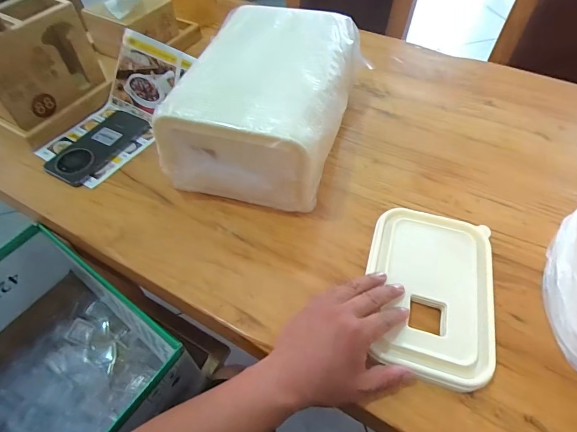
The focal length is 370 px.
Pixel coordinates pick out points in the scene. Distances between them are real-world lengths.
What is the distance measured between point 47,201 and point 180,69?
0.275 metres

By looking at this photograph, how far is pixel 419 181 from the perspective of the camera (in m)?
0.539

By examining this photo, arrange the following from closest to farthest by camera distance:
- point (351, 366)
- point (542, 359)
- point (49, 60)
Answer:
point (351, 366) → point (542, 359) → point (49, 60)

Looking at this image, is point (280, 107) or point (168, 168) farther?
point (168, 168)

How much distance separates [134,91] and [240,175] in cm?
29.2

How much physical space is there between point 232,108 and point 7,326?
1.637 feet

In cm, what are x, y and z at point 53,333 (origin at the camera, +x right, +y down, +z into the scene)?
(-40.0, 20.0, 62.3)

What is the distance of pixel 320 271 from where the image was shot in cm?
44.4

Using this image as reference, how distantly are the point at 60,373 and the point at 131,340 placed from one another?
0.111 meters

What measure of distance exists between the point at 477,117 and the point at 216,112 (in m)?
0.462

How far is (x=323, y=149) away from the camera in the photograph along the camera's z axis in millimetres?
455

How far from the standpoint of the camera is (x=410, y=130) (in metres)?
0.607

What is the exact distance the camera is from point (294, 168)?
42.2 cm

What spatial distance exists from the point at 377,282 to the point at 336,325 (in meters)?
0.090

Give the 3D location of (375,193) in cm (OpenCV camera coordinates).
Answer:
(12.2, -3.3, 52.2)

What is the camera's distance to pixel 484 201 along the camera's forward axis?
523 millimetres

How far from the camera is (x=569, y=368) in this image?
385 mm

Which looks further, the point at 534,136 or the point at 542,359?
the point at 534,136

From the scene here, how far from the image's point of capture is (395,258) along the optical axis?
17.36 inches

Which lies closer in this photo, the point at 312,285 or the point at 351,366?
the point at 351,366

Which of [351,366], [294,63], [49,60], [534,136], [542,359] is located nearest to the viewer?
[351,366]

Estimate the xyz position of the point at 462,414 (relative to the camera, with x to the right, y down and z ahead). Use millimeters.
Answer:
(165, 188, 365)

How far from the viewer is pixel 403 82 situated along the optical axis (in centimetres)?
69.5
